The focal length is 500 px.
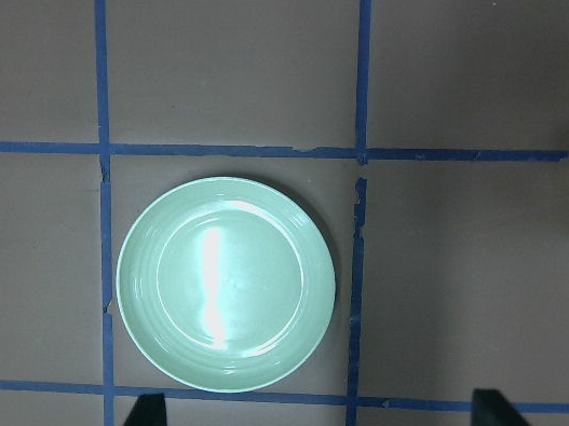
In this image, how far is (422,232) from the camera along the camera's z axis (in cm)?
47.1

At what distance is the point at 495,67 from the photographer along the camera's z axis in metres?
0.453

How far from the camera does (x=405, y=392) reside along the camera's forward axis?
488 mm

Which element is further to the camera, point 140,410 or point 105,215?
point 105,215

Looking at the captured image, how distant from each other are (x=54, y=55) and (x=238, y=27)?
17.5cm

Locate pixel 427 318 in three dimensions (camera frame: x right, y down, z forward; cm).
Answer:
(13.7, 10.2, 47.9)

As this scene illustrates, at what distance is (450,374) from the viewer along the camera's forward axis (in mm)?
484

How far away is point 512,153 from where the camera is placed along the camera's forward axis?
46.0cm

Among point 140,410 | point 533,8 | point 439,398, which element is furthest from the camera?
point 439,398

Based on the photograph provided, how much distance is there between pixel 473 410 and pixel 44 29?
48.3cm

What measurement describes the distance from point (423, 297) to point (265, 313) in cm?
15.3

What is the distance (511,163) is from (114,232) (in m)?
0.379

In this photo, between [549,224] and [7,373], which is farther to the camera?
[7,373]

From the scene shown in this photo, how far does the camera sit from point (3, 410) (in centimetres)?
50.8

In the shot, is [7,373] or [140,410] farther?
[7,373]

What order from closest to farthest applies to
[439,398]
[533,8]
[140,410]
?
[140,410] → [533,8] → [439,398]

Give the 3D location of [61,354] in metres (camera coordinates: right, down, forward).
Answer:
(-0.226, 0.143, 0.499)

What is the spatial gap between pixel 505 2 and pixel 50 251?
0.484m

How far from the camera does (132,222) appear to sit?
0.482 meters

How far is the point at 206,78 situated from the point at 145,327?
0.804 ft

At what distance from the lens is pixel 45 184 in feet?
1.578

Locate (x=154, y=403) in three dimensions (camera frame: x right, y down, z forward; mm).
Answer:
(-37, 54, 140)

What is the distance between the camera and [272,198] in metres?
0.466
